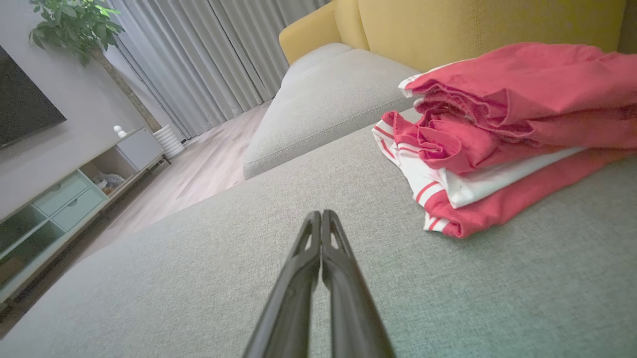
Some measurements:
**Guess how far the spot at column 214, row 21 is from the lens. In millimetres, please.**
Around 3016 mm.

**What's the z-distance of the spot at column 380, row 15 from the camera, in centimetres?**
Around 93.2 cm.

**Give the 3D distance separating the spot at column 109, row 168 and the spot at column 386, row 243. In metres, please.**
Around 3.075 m.

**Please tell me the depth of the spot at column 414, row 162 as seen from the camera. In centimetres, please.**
Around 22.4 cm.

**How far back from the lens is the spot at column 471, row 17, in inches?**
Around 17.3 in.

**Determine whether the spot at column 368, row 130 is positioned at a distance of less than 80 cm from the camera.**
Yes.

